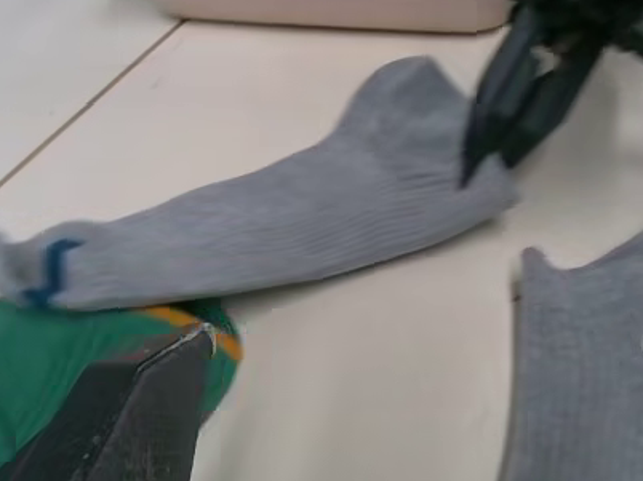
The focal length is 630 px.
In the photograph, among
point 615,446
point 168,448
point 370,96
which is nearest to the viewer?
point 168,448

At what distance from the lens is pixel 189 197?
24.6 centimetres

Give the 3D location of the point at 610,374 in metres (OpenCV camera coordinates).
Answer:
(0.087, 0.040, 0.180)

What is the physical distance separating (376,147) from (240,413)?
12.1 cm

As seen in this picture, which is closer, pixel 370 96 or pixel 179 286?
pixel 179 286

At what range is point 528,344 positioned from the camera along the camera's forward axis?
190 millimetres

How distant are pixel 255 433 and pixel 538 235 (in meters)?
0.128

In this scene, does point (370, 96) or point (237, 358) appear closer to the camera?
point (237, 358)

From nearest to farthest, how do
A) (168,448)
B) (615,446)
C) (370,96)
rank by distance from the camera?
1. (168,448)
2. (615,446)
3. (370,96)

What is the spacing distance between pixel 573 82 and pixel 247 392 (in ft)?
0.518

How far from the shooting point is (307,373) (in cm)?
20.1

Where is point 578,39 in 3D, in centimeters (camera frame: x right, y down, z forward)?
(9.3, -7.3, 22.7)

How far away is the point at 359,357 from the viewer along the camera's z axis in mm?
204

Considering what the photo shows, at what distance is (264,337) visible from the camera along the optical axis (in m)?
0.214

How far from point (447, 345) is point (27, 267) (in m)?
0.138

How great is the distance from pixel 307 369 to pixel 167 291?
0.051 m

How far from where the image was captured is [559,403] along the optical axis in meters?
0.174

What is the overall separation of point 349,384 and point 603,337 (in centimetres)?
8.2

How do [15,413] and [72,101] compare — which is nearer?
[15,413]

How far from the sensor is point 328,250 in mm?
225

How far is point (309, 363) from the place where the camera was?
8.03 inches

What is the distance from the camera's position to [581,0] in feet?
0.705

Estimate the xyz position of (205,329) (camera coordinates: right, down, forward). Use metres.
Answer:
(-0.018, 0.014, 0.101)
